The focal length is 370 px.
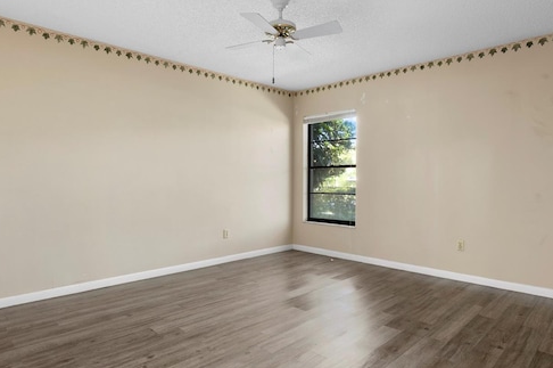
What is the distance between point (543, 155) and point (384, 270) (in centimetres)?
207

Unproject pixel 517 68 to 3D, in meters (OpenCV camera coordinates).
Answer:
(2.42, -1.16, 3.74)

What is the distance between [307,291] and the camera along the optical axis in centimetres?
371

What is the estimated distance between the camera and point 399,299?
3461 mm

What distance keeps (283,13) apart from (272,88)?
8.38 feet

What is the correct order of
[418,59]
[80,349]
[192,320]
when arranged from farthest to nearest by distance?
[418,59], [192,320], [80,349]

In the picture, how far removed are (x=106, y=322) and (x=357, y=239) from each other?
333 centimetres

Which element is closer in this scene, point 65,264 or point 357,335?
point 357,335

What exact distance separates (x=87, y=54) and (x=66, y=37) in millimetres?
225

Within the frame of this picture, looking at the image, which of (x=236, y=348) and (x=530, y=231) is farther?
(x=530, y=231)

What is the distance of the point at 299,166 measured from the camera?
5839 mm

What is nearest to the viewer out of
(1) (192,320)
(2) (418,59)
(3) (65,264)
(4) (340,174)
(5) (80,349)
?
(5) (80,349)

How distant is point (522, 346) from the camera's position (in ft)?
8.21

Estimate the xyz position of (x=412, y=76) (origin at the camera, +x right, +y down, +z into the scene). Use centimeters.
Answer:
(167, -131, 453)

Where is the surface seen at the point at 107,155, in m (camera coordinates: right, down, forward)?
(-1.78, -0.30, 3.82)

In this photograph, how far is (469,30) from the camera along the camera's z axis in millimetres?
3422

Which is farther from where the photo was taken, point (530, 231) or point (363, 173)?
point (363, 173)

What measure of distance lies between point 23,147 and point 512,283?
16.1ft

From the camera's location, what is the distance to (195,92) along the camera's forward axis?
462 centimetres

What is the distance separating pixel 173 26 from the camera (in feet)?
10.9

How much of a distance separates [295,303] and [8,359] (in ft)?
7.05

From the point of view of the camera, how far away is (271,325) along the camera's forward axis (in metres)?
2.84

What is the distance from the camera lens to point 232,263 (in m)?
4.87
